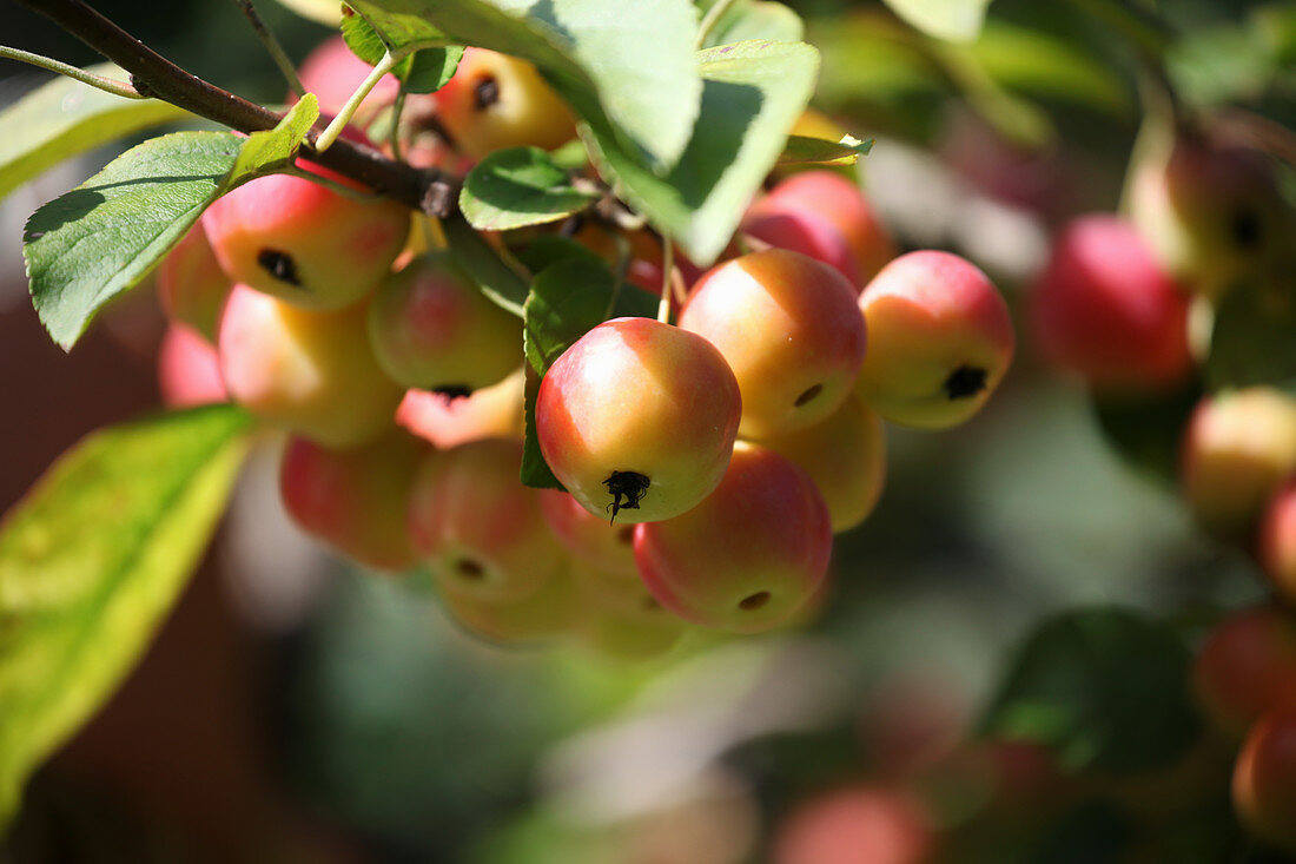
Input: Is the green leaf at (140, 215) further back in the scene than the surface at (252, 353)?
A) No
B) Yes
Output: A) No
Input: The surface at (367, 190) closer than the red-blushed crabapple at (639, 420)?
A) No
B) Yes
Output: A) No
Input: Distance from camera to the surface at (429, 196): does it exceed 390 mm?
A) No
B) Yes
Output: A) No
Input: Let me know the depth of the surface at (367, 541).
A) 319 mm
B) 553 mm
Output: A) 319 mm
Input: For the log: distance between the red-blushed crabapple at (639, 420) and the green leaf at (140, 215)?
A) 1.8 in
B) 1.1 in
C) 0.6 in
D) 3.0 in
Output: D) 3.0 in
